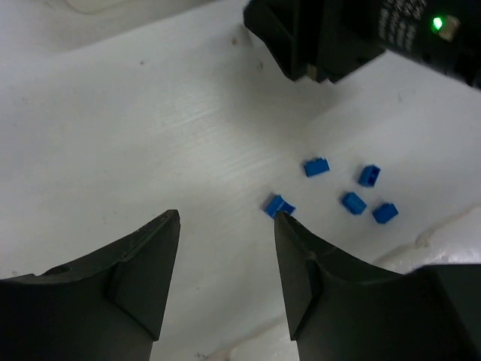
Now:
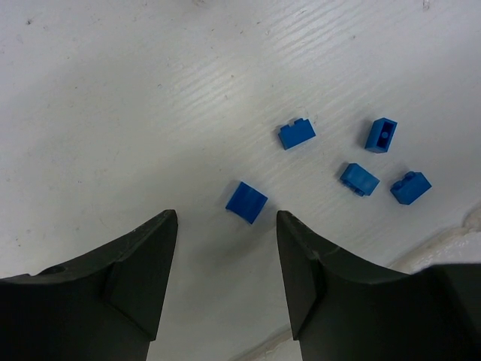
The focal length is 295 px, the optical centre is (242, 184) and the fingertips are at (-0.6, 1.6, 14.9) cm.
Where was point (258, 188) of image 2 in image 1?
[287, 200]
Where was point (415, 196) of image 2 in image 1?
[388, 218]
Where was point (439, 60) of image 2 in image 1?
[408, 133]
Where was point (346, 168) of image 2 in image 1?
[346, 194]
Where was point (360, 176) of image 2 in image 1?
[355, 201]
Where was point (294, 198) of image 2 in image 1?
[310, 211]
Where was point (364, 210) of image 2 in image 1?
[355, 224]
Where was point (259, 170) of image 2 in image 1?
[289, 188]
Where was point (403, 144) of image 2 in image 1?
[383, 185]
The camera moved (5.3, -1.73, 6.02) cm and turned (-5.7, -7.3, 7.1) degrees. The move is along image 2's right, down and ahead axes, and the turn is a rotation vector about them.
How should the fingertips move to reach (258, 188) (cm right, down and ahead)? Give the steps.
Match in image 1: (287, 200)
Lens distortion: small
Corrected for the turn = (287, 200) rotated by (5.7, 7.3, -7.1) degrees = (326, 162)
Shift in x = 326 - 258 = 68 px
Pixels from centre = 326 - 242 = 84 px
Depth = (focal length × move right - pixels from centre × move ahead) / shift = (295 × 5.3 - 84 × 6.02) / 68 = (1563.5 - 505.68) / 68 = 1057.82 / 68 = 15.6 cm
Right of the camera = (x - centre x) × depth / focal length = (258 - 242) × 15.6 / 295 = 0.8 cm
Down from the camera = (y - centre y) × depth / focal length = (188 - 184) × 15.6 / 295 = 0.2 cm
From the fingertips = (right, down, depth) - fingertips = (0.8, 0.2, 15.6) - (-0.6, 1.6, 14.9) = (1.4, -1.4, 0.7) cm
Between the fingers? maybe
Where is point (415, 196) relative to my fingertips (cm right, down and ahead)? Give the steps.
Match in image 1: (388, 218)
Lens distortion: small
Corrected for the turn = (388, 218) rotated by (5.7, 7.3, -7.1) degrees = (439, 168)
Shift in y = 168 - 196 = -28 px
Pixels from centre = 168 - 184 = -16 px
Depth = (focal length × move down - pixels from centre × move ahead) / shift = (295 × (-1.73) - (-16) × 6.02) / (-28) = (-510.35 - (-96.32)) / (-28) = -414.03 / (-28) = 14.8 cm
Right of the camera = (x - centre x) × depth / focal length = (415 - 242) × 14.8 / 295 = 8.7 cm
Down from the camera = (y - centre y) × depth / focal length = (196 - 184) × 14.8 / 295 = 0.6 cm
From the fingertips = (right, down, depth) - fingertips = (8.7, 0.6, 14.8) - (-0.6, 1.6, 14.9) = (9.3, -1.0, -0.1) cm
Between the fingers? no
